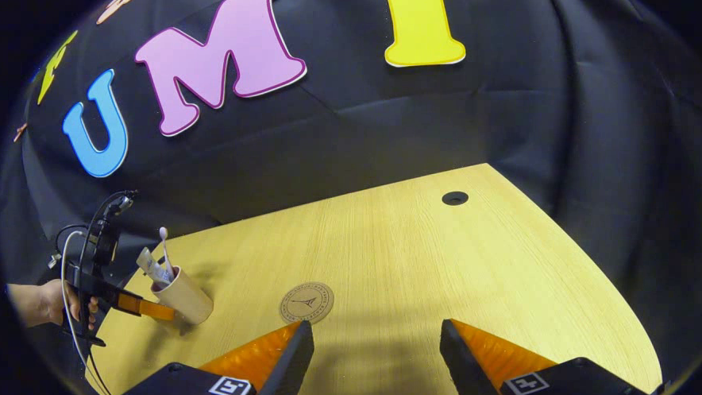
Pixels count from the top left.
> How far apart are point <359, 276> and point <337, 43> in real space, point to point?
I'd say 0.467 m.
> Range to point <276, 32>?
The camera is 0.379 m from point <276, 32>.
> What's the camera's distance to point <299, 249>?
Approximately 0.470 m.
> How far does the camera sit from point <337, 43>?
Point <337, 43> sits about 0.402 m away.
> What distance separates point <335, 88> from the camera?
Close to 0.460 m.
